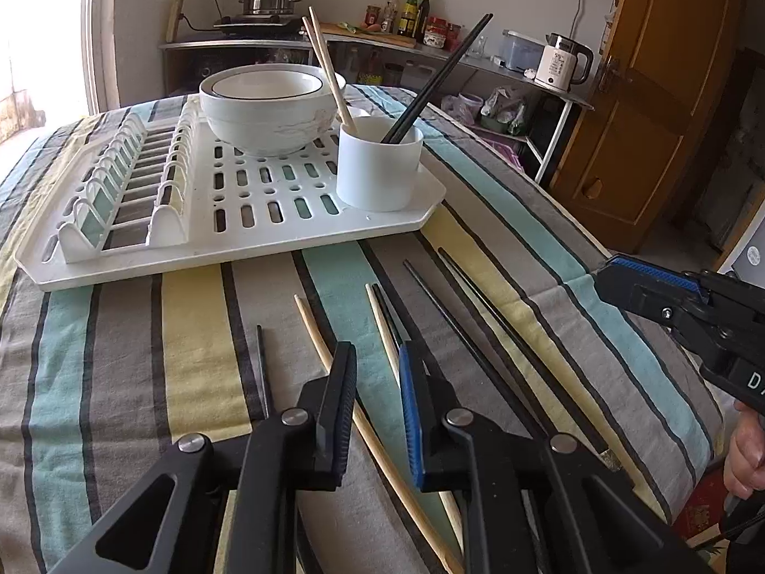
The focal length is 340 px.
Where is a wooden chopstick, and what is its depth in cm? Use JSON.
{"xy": [441, 546], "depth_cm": 11.6}
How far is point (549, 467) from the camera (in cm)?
5.9
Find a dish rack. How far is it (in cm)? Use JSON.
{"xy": [244, 202], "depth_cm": 26.7}
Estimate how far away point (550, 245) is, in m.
0.314
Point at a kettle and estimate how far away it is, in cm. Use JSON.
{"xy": [558, 62], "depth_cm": 102.3}
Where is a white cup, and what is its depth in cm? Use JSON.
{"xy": [377, 174], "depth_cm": 25.5}
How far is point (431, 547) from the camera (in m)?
0.117
